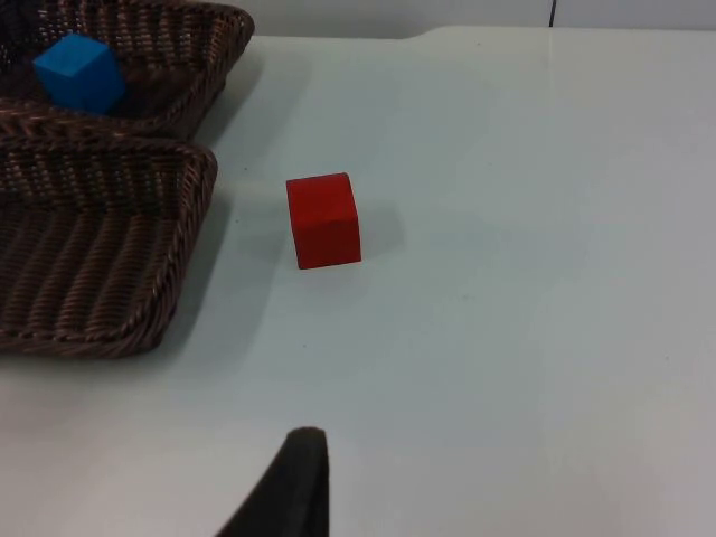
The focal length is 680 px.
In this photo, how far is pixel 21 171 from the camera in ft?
1.804

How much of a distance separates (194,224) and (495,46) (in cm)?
39.5

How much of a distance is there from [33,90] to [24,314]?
28.6 centimetres

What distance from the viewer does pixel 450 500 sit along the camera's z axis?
0.394 meters

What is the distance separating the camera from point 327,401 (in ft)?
1.447

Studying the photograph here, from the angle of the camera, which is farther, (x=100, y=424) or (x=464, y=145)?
(x=464, y=145)

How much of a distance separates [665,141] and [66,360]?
1.669ft

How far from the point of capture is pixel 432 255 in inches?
20.40

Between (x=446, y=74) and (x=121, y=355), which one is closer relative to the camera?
(x=121, y=355)

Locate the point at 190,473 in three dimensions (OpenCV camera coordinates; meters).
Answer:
(-0.100, 0.112, 0.415)

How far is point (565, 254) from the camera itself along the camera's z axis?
511 mm

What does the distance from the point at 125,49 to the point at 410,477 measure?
0.523 meters

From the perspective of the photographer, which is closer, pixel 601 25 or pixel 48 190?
pixel 48 190

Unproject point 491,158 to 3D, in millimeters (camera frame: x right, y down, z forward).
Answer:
(116, -112, 588)

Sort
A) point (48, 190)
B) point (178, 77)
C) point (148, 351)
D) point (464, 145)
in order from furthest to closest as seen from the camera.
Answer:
point (178, 77), point (464, 145), point (48, 190), point (148, 351)

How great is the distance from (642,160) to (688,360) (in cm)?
20.1

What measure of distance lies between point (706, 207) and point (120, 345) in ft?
1.450

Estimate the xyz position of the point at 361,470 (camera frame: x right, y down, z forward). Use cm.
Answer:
(0.3, 10.9, 40.9)

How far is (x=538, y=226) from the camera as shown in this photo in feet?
1.744

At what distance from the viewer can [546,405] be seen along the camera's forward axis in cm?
43.0

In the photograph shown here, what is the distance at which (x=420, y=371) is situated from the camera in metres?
0.451

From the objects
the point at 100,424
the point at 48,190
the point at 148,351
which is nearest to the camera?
the point at 100,424

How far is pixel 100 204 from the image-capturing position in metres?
0.553
